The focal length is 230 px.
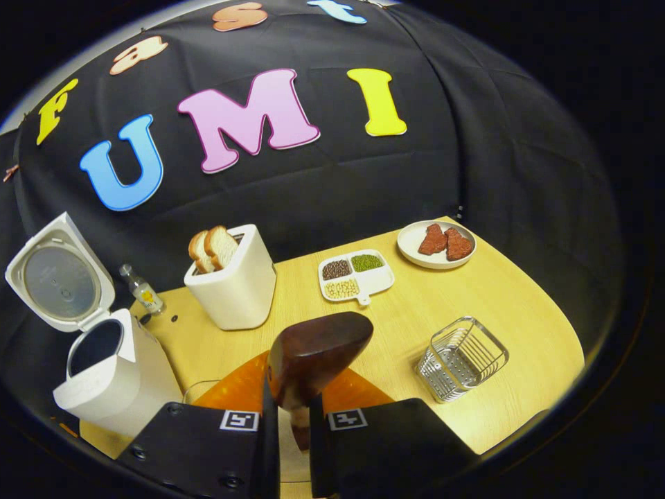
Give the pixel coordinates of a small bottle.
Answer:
(143, 290)

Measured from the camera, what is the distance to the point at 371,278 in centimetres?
47.4

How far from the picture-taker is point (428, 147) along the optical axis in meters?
0.72

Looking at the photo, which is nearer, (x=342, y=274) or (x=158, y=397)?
(x=158, y=397)

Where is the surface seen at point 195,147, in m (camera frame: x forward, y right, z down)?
(0.479, -0.368, -0.337)

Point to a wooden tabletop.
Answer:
(503, 305)

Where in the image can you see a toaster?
[233,280]

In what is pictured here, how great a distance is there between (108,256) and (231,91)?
748mm

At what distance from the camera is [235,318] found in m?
0.39

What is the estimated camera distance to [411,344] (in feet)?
1.05

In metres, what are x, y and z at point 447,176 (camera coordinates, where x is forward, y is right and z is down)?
(0.813, 0.502, -0.345)

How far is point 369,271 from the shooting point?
1.630 ft

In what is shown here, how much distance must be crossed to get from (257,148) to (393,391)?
696 mm

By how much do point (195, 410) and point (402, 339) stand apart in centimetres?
34.7

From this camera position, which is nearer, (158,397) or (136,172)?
(158,397)

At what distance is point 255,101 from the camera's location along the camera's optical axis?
1.545 ft

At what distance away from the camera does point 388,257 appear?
1.785ft

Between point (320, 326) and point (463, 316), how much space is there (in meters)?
0.38

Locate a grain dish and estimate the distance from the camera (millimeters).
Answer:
(356, 276), 488 millimeters

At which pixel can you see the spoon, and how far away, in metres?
[317,357], 0.061 metres

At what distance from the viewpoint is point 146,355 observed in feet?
0.72

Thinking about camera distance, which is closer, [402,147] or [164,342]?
[164,342]
